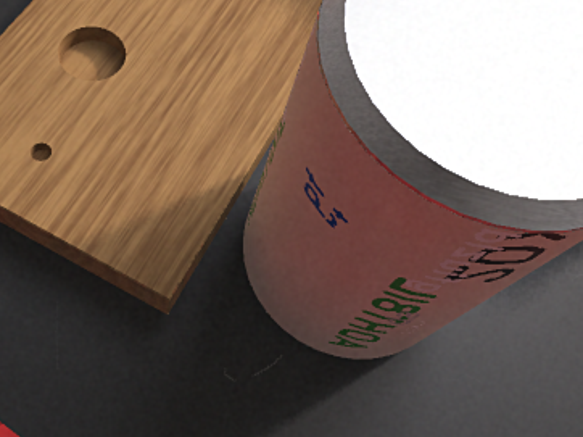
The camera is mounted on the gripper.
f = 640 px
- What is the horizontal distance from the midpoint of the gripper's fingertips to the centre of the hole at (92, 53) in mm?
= 152
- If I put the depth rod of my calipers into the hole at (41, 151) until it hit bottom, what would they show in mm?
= 4
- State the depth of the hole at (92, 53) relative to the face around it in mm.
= 7
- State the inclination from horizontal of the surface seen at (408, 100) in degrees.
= 0
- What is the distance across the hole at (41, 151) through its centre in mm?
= 7
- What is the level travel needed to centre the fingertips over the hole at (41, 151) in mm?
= 118
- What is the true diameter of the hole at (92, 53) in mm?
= 23
